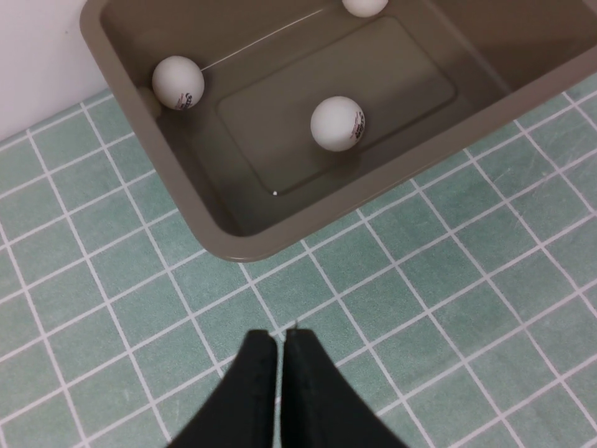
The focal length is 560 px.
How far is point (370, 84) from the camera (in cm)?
45.6
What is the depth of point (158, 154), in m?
0.342
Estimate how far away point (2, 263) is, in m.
0.414
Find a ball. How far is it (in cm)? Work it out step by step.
Position in the image: (336, 119)
Edge pixels: (337, 96), (337, 151)
Span in the image = 151 - 96 = 55 px
Physical span: about 3.9 cm
Distance from the camera = focal length * physical span / span in the image = 560 * 3.9 / 55 = 39.7 cm
